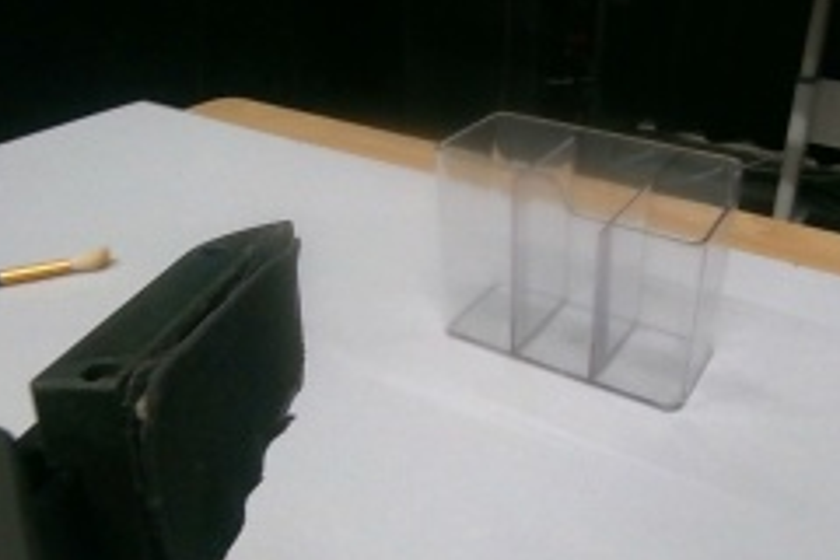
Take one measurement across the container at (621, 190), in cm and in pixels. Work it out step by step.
Physical size ≈ 11.3 cm
Edges: (552, 367), (598, 134)
Size in pixels = √((598 - 552)² + (367 - 134)²) = 237 px
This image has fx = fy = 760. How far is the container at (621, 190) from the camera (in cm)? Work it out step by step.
Depth = focal length · physical size / size in pixels = 760 · 11.3 / 237 = 36.2 cm
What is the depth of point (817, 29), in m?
1.571
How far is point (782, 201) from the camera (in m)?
1.759
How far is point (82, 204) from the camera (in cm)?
51.0
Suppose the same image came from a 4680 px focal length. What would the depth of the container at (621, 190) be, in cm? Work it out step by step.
Depth = focal length · physical size / size in pixels = 4680 · 11.3 / 237 = 223.1 cm
